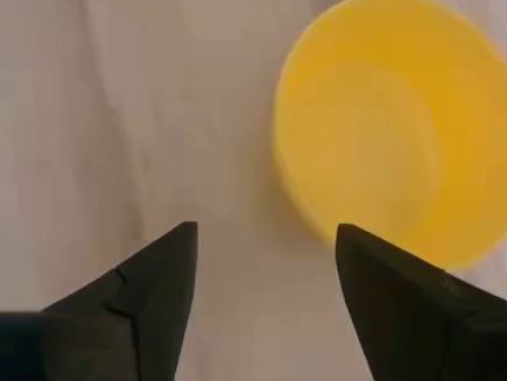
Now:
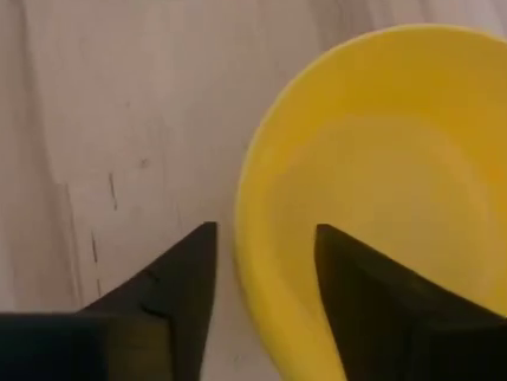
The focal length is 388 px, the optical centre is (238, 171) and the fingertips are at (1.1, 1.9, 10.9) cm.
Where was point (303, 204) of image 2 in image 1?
[308, 138]
